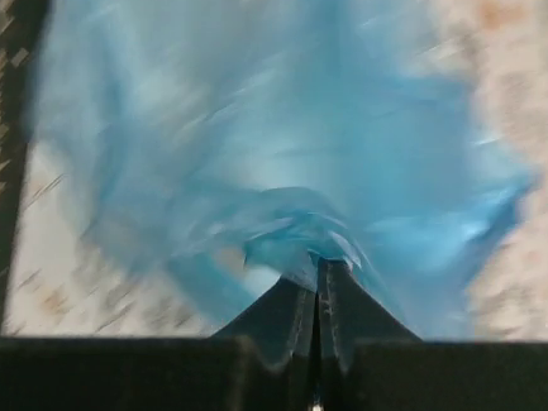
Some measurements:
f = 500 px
<question>how far to the bag at column 251, row 114 from the fingertips
(in m)</question>
<answer>0.183</answer>
